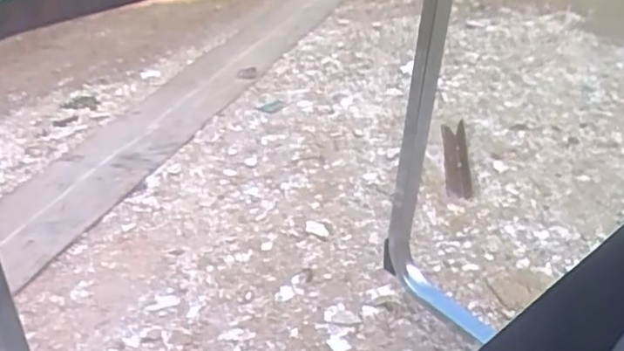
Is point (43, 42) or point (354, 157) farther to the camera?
point (43, 42)

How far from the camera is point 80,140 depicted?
1756 millimetres

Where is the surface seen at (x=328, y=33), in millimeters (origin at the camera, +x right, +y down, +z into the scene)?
(56, -468, 2137)

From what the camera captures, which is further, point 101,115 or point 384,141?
point 101,115

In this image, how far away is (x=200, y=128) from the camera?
1.712 metres

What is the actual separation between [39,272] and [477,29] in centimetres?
151.2

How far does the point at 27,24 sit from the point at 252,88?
1.537 metres

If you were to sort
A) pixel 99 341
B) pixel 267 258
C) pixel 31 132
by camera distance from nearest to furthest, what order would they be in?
pixel 99 341 < pixel 267 258 < pixel 31 132

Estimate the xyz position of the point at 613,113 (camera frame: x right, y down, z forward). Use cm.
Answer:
(70.9, -14.4, 151.9)

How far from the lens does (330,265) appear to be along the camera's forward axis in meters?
1.152

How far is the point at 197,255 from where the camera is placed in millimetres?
1224

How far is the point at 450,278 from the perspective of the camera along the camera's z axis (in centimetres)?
107.5

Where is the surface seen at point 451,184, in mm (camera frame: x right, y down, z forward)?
(285, 19, 1328)

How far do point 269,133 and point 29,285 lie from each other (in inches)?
26.89

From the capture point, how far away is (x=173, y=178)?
4.865 ft

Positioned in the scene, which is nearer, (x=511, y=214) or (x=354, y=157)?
(x=511, y=214)

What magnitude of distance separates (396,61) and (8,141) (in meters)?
1.111

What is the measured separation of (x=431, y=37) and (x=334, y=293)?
52.1 cm

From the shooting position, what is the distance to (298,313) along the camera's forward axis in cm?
105.9

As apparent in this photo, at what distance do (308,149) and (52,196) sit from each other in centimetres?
59.8

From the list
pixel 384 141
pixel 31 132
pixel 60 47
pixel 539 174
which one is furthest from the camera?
pixel 60 47

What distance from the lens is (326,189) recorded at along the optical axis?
53.49 inches

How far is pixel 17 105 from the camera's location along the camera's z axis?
1.964 m
